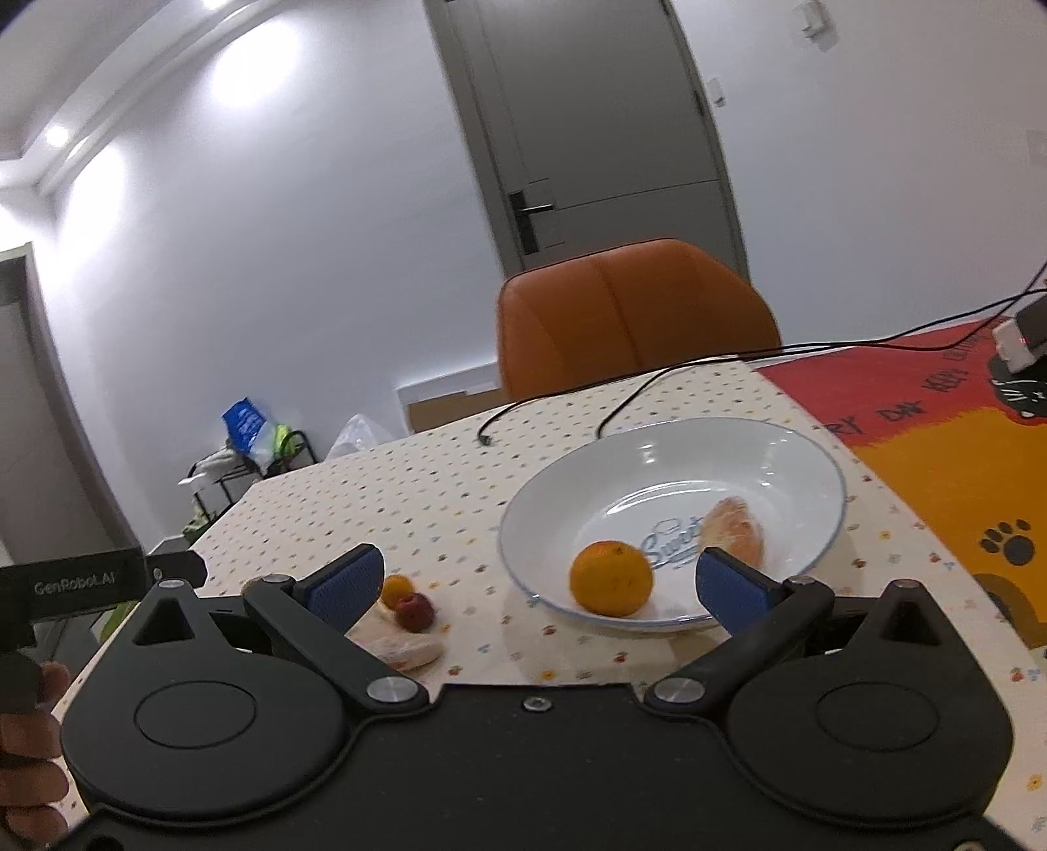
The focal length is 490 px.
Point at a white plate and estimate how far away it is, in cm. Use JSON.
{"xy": [645, 486], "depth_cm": 35.1}
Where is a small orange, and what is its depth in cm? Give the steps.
Position in the image: (612, 577)
Endpoints: (569, 579), (653, 579)
Span in pixels = 653 - 569 = 84 px
Actual span ~ 4.3 cm
Distance = focal length * actual span / span in pixels = 490 * 4.3 / 84 = 25.1 cm
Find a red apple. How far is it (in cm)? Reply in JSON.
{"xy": [416, 613], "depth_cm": 28.0}
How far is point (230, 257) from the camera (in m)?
1.662
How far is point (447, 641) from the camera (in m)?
0.266
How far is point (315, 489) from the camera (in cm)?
55.6
